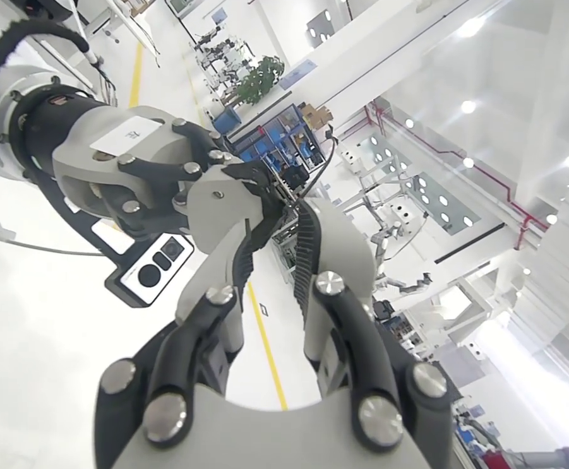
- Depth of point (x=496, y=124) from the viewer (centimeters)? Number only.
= 512.0
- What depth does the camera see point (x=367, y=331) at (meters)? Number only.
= 0.076
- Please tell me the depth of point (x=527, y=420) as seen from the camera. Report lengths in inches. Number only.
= 200.7
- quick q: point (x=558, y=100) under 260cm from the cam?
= Nope
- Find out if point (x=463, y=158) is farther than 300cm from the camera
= Yep
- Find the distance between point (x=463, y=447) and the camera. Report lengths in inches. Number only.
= 101.3
